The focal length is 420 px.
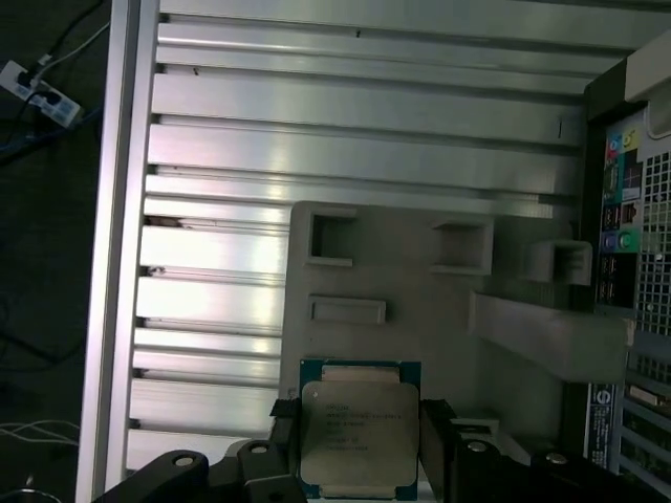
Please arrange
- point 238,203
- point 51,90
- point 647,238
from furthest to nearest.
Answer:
point 51,90
point 238,203
point 647,238

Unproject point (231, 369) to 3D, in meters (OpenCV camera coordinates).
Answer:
(-0.081, 0.087, 0.320)

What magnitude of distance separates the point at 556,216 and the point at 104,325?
360 millimetres

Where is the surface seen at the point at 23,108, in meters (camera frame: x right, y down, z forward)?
(-0.807, -0.384, 1.061)

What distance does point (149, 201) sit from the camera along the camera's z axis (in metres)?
0.32

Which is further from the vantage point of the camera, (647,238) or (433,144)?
(433,144)

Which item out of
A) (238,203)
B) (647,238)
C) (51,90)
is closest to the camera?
(647,238)

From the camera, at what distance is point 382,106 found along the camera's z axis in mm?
320

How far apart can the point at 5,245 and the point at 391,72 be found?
4.055 feet

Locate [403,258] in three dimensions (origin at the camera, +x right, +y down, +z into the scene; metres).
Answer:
(0.051, 0.001, 0.314)

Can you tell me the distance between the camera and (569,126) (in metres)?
0.32

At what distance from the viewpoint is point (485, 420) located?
0.962 ft

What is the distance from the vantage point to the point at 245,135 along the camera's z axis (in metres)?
0.32

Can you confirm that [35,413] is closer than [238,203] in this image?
No

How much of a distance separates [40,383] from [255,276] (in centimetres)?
114.1

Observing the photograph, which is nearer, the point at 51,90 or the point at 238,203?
the point at 238,203

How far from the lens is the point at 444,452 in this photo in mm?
115

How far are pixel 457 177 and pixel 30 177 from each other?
1.22m

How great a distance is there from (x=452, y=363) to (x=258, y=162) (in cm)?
21.3

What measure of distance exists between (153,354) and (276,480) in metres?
0.26

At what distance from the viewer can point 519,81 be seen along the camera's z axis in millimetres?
321

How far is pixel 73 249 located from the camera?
1.11 m

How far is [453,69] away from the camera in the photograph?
1.053ft
